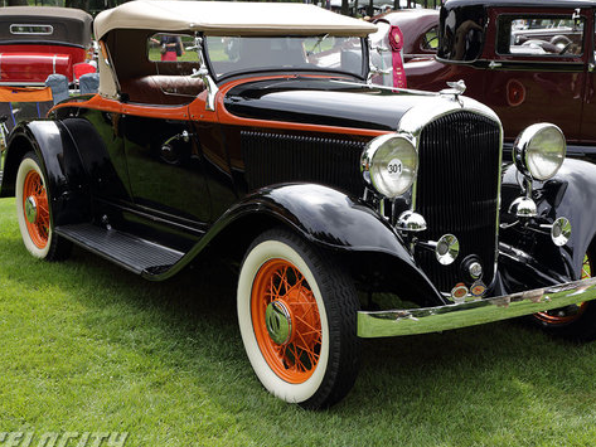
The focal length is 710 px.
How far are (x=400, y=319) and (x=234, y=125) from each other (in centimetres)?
155

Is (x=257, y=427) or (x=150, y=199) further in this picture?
(x=150, y=199)

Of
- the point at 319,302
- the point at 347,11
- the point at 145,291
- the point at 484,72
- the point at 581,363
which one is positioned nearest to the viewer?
the point at 319,302

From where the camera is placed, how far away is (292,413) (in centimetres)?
297

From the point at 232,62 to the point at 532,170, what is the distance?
1748 mm

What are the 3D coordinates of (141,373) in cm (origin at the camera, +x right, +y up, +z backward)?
(-74, -71, -338)

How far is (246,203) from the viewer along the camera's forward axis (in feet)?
10.3

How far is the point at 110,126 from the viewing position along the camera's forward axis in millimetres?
4751

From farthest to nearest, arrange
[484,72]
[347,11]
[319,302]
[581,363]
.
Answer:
[347,11]
[484,72]
[581,363]
[319,302]

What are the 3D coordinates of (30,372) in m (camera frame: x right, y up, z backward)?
(-1.26, -0.70, -3.37)

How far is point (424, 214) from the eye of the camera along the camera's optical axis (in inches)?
126

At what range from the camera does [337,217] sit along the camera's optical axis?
2.82 meters

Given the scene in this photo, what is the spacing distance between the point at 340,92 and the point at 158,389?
1.72 metres

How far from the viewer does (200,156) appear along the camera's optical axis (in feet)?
13.2

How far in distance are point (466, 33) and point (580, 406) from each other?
561cm

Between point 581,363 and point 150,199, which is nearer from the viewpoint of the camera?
point 581,363

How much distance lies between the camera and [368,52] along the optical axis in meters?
4.46

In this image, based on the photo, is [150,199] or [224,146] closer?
[224,146]

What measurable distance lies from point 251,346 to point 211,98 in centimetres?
139

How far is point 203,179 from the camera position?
405 centimetres

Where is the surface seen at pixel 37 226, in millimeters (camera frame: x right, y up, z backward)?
(-1931, -19, -5317)

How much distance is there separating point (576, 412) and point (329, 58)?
238 centimetres

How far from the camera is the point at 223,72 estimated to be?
13.0ft
